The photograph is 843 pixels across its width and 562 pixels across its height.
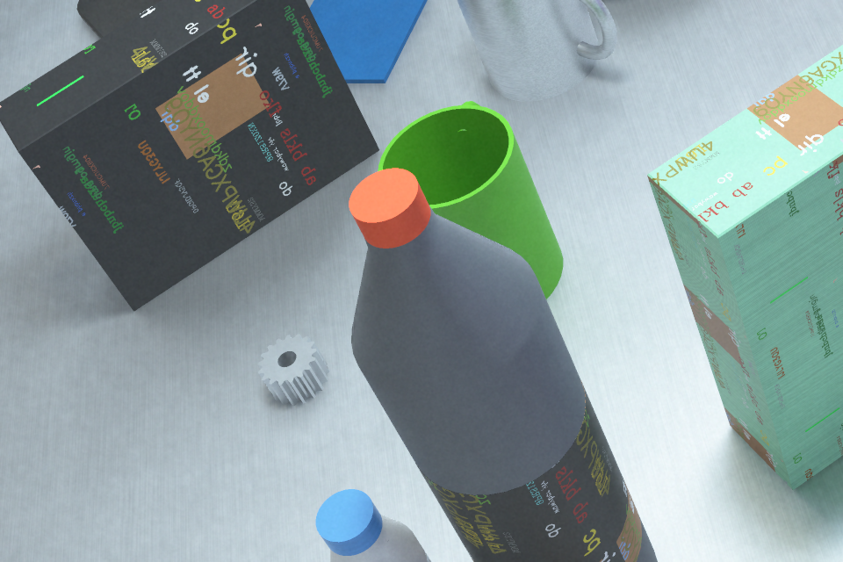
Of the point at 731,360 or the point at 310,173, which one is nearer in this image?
the point at 731,360

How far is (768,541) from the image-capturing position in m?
0.839

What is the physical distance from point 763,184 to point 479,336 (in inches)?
6.19

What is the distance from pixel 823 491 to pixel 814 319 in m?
0.120

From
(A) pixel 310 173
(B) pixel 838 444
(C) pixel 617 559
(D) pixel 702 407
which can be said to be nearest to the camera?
(C) pixel 617 559

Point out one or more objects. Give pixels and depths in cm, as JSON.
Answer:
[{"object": "bottle", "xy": [484, 387], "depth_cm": 67.2}]

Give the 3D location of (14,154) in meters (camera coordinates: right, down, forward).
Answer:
(-0.334, -0.104, 1.301)

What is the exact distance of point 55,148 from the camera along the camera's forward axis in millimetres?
1023

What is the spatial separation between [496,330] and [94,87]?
1.510ft

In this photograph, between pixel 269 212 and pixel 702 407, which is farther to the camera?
pixel 269 212

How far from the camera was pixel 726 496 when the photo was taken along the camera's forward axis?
0.866 meters

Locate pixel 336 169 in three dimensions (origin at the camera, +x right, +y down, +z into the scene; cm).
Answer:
(-6.1, -8.1, 114.1)

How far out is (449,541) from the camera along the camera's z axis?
2.977ft

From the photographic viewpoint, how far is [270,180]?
1.119 metres

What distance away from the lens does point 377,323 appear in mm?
672

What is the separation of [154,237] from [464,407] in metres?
0.475

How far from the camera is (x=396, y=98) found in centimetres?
118.4

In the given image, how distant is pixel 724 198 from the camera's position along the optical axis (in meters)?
0.722
